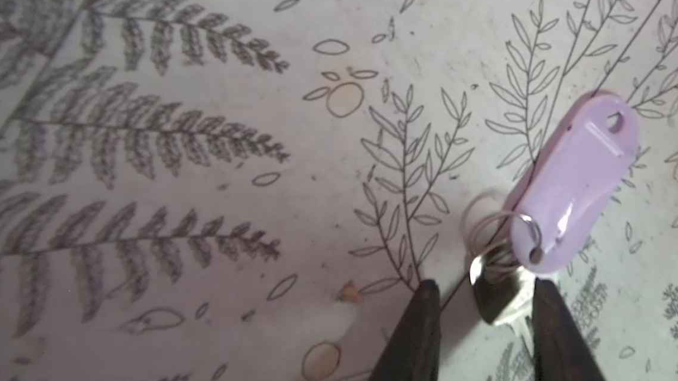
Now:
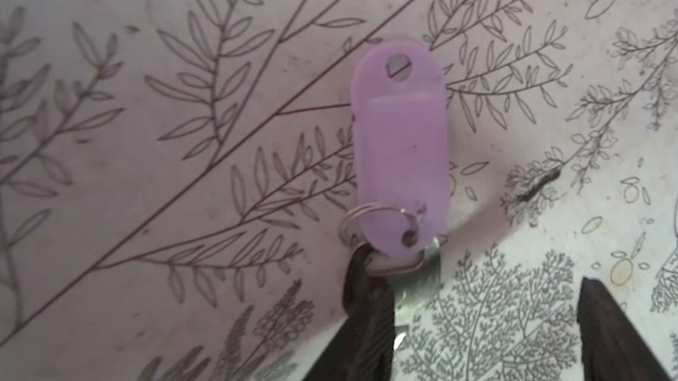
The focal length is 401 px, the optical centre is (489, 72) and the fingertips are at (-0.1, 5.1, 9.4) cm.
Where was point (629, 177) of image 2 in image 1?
out of view
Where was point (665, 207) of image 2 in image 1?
out of view
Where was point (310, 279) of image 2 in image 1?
[602, 265]
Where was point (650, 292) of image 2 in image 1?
out of view
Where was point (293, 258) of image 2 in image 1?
[589, 249]
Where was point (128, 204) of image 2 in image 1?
[482, 223]
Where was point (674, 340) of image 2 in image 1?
out of view
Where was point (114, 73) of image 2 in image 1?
[467, 121]
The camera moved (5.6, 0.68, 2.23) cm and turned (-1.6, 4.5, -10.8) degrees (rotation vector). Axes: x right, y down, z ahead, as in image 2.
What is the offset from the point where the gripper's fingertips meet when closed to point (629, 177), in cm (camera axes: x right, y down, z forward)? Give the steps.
Match in image 1: out of view, so can't triangulate
Depth: about 12.9 cm
Right of the camera: about 4.5 cm
Down from the camera: about 3.2 cm
From the fingertips = (right, down, depth) - fingertips = (4.5, 3.2, 12.9) - (-0.1, 5.1, 9.4) = (4.6, -1.9, 3.5) cm
Between the fingers? no
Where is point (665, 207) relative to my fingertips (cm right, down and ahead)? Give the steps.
Match in image 1: out of view, so can't triangulate
Depth: about 13.8 cm
Right of the camera: about 6.1 cm
Down from the camera: about 4.3 cm
From the fingertips = (right, down, depth) - fingertips = (6.1, 4.3, 13.8) - (-0.1, 5.1, 9.4) = (6.2, -0.8, 4.4) cm
Between the fingers? no
